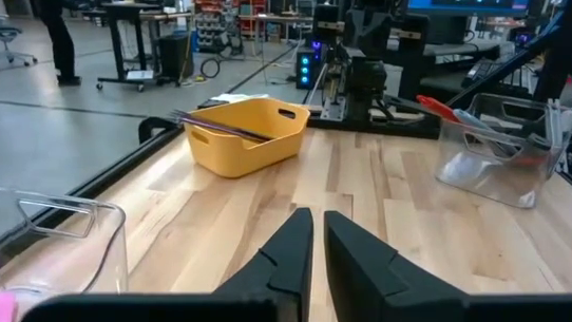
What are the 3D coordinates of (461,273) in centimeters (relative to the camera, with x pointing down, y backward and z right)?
(10.9, -32.6, 16.9)

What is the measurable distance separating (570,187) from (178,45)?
3474mm

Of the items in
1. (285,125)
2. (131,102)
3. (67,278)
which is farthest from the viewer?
(131,102)

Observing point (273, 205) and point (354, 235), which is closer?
point (354, 235)

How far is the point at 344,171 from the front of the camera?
0.49 m

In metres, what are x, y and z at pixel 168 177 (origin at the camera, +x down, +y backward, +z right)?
(0.023, -0.471, -0.162)

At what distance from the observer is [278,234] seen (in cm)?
8.6

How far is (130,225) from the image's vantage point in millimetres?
384

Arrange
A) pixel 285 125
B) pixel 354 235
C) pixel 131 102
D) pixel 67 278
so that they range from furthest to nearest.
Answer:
pixel 131 102
pixel 285 125
pixel 67 278
pixel 354 235

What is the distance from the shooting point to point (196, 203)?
421 mm

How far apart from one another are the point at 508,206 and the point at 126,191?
0.48m

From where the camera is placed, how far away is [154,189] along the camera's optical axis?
0.45 metres

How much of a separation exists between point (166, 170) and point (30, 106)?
125.36 inches

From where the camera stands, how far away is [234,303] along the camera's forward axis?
3.5cm

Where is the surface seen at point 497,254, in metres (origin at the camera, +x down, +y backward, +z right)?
(0.097, -0.348, 0.218)

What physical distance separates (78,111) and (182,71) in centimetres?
108.8

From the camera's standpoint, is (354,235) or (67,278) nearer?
(354,235)

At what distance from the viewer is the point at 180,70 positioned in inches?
137.70

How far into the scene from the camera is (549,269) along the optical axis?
1.087 ft

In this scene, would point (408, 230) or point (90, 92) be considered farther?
point (90, 92)

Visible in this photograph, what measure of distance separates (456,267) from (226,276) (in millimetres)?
224

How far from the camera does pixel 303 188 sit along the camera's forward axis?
1.477ft

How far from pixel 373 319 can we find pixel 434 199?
40.5cm
